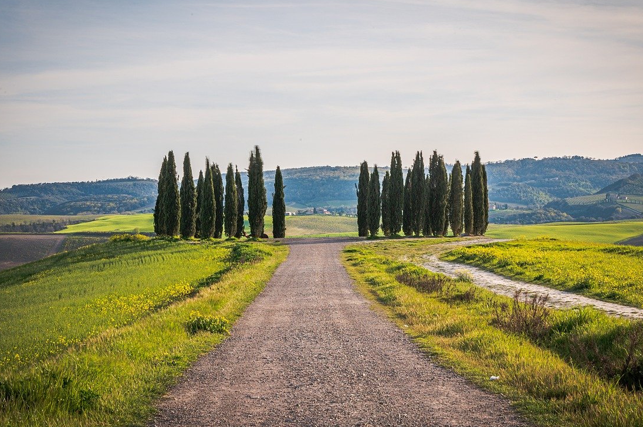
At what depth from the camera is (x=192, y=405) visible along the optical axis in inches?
291

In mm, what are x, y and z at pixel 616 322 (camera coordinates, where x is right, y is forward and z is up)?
(6878, 11737, -2549)

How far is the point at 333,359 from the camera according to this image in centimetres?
1006

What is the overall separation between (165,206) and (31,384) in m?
59.2

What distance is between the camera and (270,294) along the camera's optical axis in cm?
2006

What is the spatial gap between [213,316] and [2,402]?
24.5 ft

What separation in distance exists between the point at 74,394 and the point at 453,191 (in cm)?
6870

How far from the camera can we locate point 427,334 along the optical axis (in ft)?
40.8

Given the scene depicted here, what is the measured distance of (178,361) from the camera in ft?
32.3

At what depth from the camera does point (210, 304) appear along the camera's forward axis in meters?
16.6

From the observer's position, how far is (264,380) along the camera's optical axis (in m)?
8.62

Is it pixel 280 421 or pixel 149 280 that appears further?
pixel 149 280

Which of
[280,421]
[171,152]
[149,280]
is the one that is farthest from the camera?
[171,152]

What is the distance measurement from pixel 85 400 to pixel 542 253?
110ft

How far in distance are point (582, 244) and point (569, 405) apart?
38855 millimetres

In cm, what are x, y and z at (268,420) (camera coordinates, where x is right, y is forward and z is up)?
(-69, 672, -273)

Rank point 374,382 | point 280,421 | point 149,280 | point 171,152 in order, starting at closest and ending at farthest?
point 280,421 → point 374,382 → point 149,280 → point 171,152

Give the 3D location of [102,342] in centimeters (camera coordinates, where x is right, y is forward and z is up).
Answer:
(-477, 1121, -283)

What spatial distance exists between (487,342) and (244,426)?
6194 mm

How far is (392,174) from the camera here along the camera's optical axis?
246 feet

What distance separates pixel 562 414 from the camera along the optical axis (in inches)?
264

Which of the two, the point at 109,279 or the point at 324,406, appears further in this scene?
the point at 109,279

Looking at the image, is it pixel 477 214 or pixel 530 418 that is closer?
pixel 530 418
